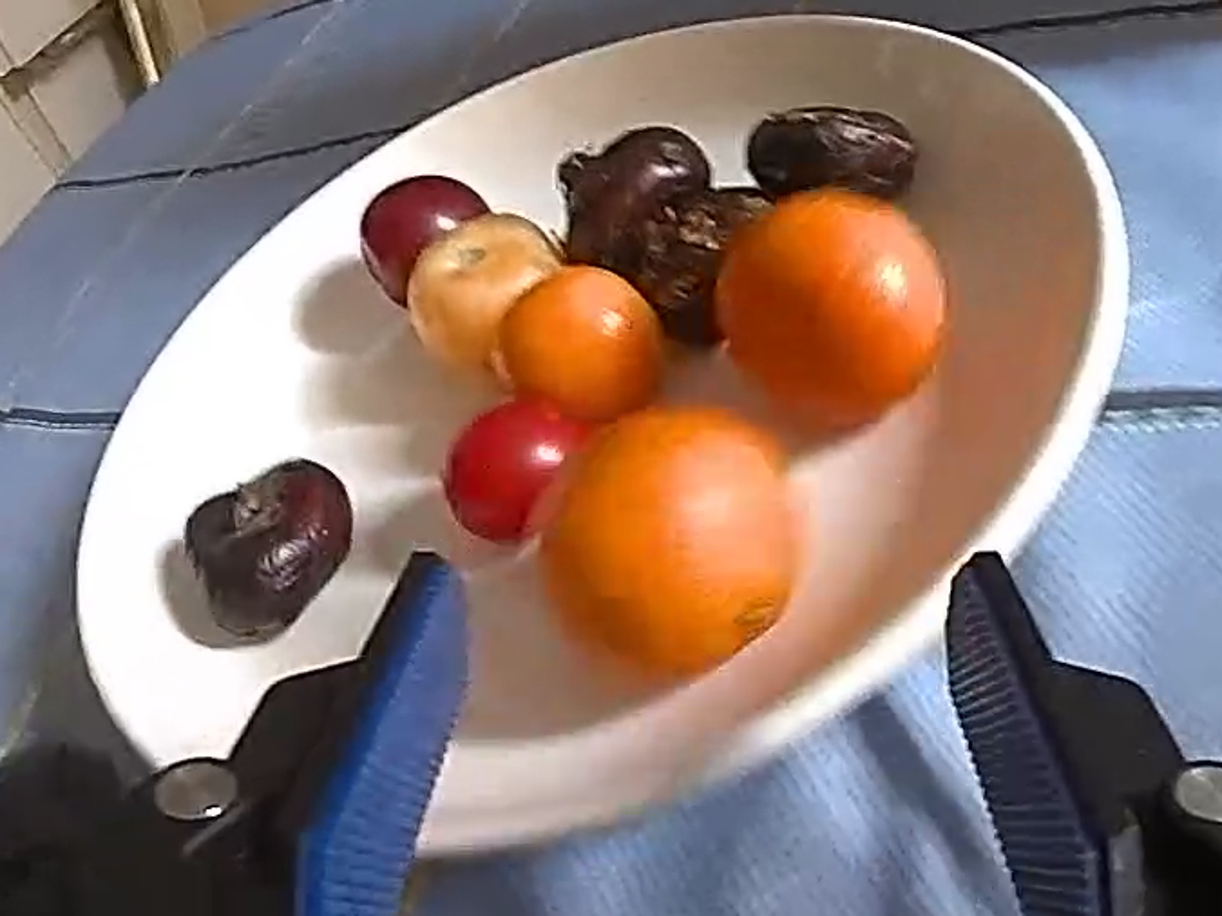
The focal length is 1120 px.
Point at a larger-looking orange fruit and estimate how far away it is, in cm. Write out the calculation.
Location: (668, 536)
Edge pixels: (620, 652), (730, 416)
Span in pixels = √((730 - 620)² + (652 - 416)²) = 260 px
Physical span ≈ 4.4 cm
Depth = focal length · physical span / span in pixels = 1120 · 4.4 / 260 = 19.0 cm
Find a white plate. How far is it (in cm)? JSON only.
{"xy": [297, 357], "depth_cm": 31.7}
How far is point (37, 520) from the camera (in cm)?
33.0
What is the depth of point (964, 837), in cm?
16.1
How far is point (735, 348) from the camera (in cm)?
22.8
